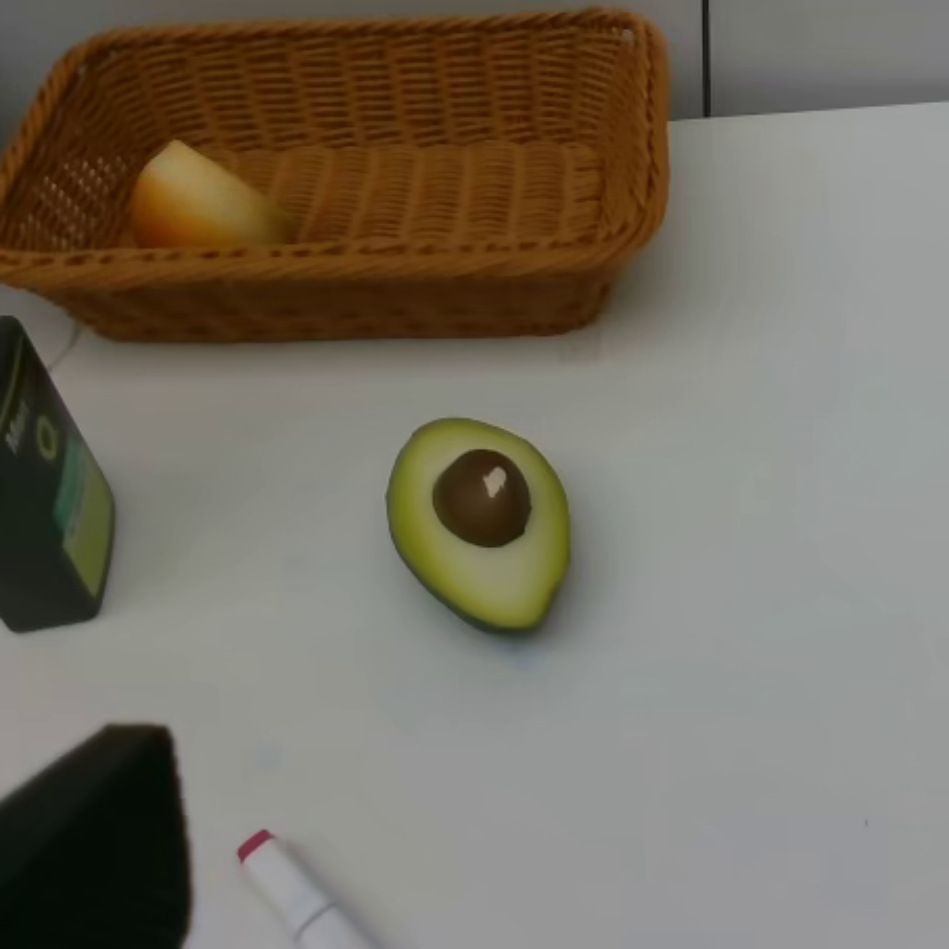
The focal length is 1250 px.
How far is the bottle laterally from where the fingertips are?
A. 19.9 cm to the left
B. 19.9 cm to the right

A

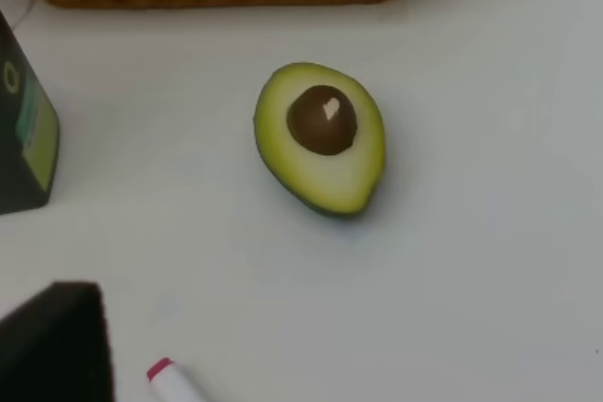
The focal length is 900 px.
How far is the bottle laterally from where the fingertips are?
A. 19.9 cm to the left
B. 19.9 cm to the right

A

